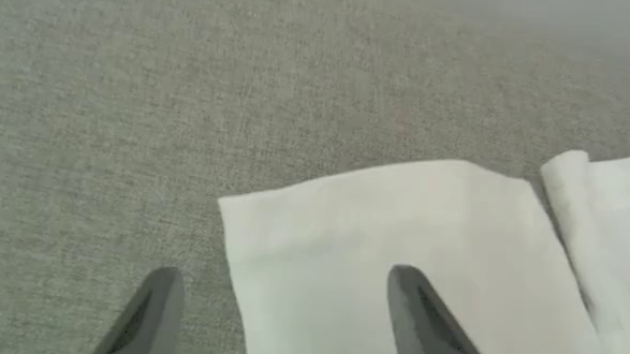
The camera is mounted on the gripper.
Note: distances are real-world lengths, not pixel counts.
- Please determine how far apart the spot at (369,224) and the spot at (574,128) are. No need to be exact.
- about 11 cm
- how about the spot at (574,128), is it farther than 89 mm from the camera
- yep
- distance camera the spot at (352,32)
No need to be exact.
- about 22 cm
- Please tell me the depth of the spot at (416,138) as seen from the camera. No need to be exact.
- about 19 cm
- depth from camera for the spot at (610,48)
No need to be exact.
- about 34 cm
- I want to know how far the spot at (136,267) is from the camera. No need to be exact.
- about 14 cm
